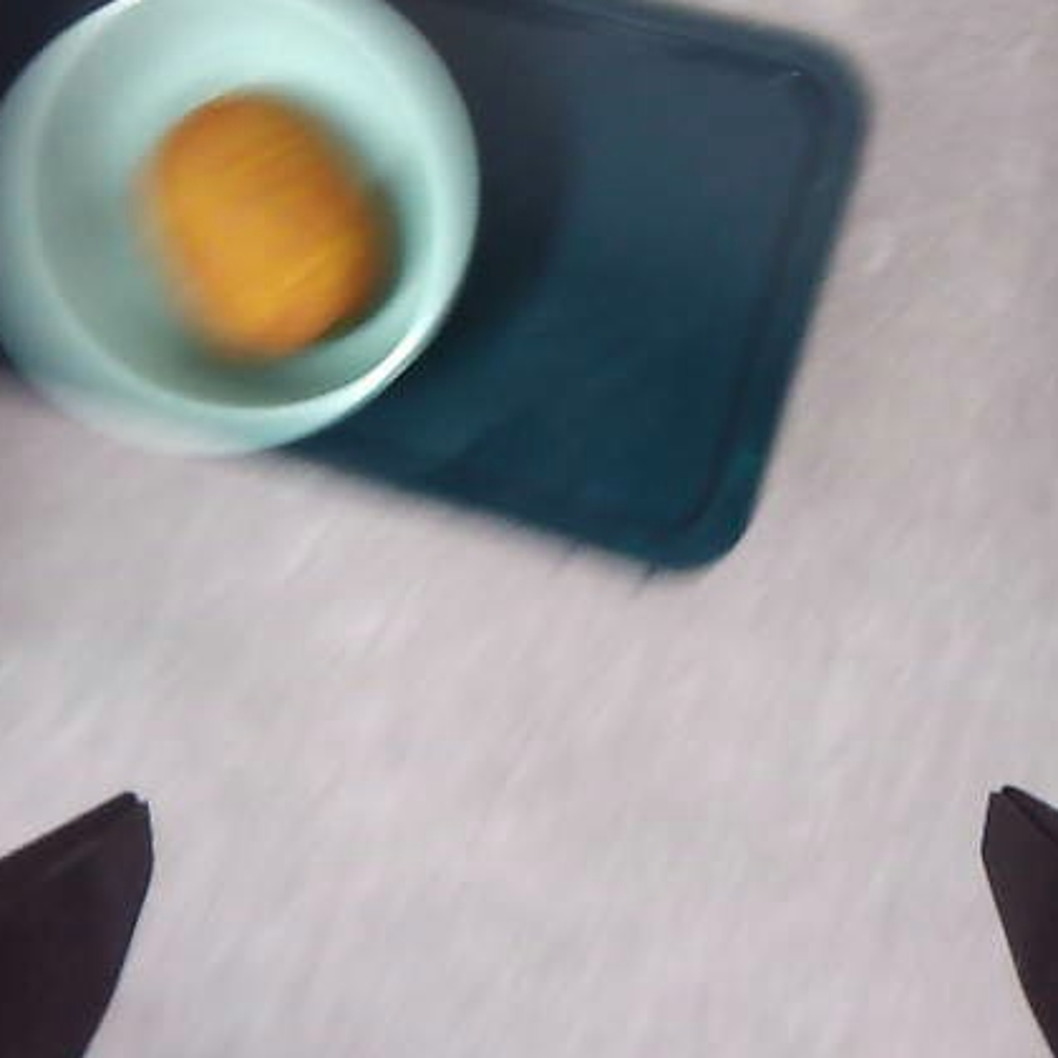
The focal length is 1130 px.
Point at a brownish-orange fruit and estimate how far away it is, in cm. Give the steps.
Position in the image: (258, 222)
Opposite edges: (204, 104), (321, 339)
Size in the image = sqrt((321 - 204)^2 + (339 - 104)^2) = 263 px
Real size: about 7.0 cm
Distance = focal length * real size / size in the image = 1130 * 7.0 / 263 = 30.1 cm
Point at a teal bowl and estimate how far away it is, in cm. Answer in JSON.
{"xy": [46, 235], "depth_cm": 30.4}
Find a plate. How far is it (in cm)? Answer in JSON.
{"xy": [673, 336], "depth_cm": 33.8}
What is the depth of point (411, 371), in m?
0.35
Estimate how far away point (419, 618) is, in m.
0.34
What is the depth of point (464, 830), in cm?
34.1
